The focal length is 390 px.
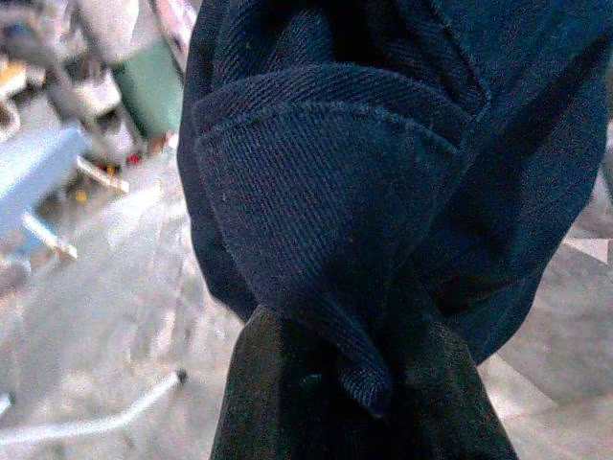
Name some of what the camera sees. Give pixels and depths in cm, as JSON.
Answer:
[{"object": "garment", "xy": [335, 192], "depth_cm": 5.6}]

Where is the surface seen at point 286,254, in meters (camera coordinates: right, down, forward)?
(-0.004, 0.004, 0.057)

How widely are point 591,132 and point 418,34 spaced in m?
0.056

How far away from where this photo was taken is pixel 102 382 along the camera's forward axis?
1.122 meters

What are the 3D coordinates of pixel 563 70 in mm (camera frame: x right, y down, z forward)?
(50, -32, 78)

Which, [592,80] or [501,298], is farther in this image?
[501,298]

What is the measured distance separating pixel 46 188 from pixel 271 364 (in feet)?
2.214

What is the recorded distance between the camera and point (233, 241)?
0.205ft

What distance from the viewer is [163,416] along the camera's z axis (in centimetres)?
100.3

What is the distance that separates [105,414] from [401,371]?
123.0 centimetres

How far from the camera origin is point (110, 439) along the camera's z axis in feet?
3.222

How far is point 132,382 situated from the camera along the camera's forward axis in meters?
1.100

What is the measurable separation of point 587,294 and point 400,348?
1.245m

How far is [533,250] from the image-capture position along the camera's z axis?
0.100 m

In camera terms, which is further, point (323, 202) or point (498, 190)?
point (498, 190)

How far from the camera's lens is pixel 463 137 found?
0.214 feet

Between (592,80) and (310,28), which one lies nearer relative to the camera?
(310,28)

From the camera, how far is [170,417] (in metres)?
0.996
